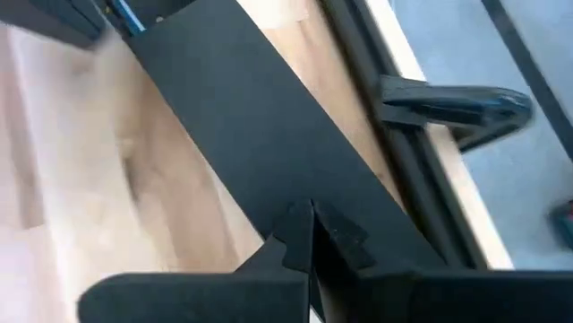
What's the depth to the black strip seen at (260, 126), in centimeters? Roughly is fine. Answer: 11 centimetres
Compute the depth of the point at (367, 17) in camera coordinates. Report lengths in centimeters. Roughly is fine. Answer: 16 centimetres
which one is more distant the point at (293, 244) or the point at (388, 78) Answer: The point at (388, 78)
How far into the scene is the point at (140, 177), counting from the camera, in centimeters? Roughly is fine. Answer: 15 centimetres
